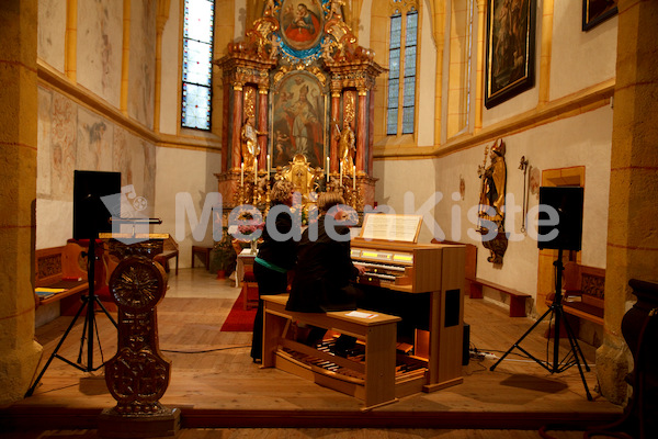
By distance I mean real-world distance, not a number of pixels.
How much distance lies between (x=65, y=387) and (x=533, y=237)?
265 inches

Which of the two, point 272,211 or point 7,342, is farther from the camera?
point 272,211

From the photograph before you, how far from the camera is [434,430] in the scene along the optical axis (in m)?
3.83

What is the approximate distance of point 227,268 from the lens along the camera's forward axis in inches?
471

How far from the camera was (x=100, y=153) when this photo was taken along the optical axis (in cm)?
892

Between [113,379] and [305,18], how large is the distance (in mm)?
11277

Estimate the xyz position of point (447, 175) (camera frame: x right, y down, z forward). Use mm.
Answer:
(2899, -1082, 12422)

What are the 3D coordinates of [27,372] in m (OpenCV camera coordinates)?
(-2.41, 1.22, 4.08)

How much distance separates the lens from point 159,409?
12.0 feet

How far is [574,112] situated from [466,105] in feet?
17.2

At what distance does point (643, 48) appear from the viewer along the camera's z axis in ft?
13.3

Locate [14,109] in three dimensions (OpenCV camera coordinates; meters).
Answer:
(-2.46, -0.86, 3.99)

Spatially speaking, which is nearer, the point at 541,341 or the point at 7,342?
the point at 7,342

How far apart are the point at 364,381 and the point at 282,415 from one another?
689mm

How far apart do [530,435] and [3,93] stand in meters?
4.78

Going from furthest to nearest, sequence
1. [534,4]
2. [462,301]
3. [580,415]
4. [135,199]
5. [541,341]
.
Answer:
1. [135,199]
2. [534,4]
3. [541,341]
4. [462,301]
5. [580,415]

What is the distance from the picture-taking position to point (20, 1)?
399cm

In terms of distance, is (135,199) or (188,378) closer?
(188,378)

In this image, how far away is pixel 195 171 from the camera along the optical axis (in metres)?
13.4

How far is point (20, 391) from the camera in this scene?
3.96 metres

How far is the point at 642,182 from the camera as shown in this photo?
4094 millimetres

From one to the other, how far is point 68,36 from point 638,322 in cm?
799

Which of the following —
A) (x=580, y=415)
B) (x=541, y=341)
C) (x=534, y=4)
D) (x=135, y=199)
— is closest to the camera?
(x=580, y=415)
